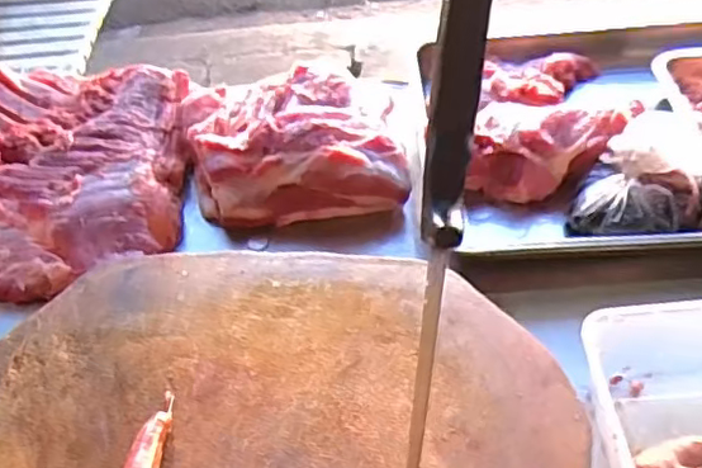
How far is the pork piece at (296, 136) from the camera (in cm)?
80.2
